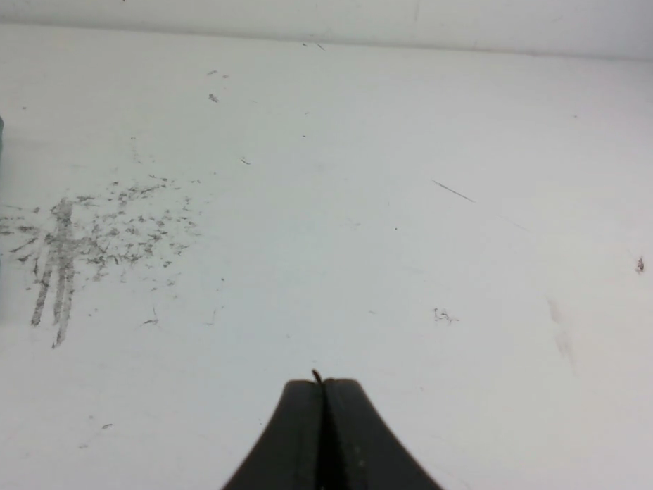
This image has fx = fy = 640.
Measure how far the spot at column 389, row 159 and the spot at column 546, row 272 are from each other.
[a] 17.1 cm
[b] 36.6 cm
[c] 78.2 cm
a
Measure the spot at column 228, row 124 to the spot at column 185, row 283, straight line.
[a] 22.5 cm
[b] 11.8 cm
a
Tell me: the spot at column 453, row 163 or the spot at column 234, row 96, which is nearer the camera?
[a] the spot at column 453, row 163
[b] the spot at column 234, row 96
a
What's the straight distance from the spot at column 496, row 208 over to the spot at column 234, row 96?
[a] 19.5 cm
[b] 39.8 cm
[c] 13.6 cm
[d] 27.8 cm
d
